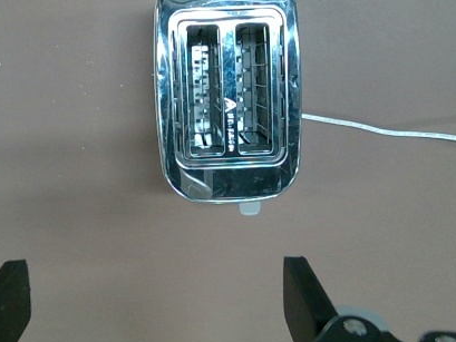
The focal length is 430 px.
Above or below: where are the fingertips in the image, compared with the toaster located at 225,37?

below

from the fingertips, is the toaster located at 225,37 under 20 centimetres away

no

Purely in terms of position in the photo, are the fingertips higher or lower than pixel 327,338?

higher

